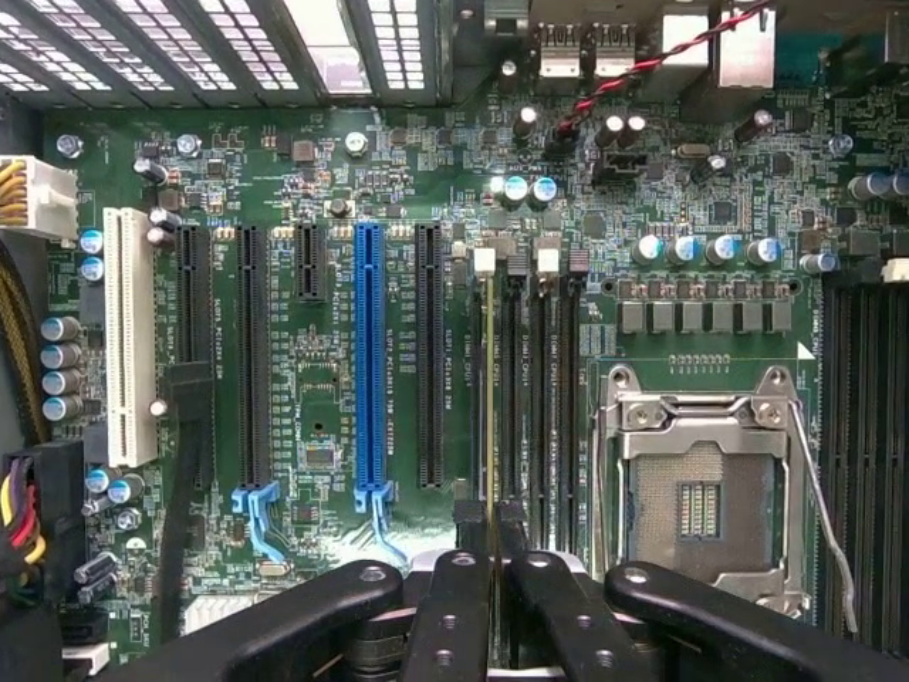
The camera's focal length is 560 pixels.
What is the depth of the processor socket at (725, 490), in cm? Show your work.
Actual size ≈ 7.6 cm
Endpoints: (594, 489), (804, 491)
Size in the image = √((804 − 594)² + (491 − 489)²) = 210 px
Depth = focal length × actual size ÷ size in the image = 560 × 7.6 ÷ 210 = 20.3 cm
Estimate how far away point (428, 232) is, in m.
0.19
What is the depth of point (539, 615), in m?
0.09
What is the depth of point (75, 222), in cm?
19.4
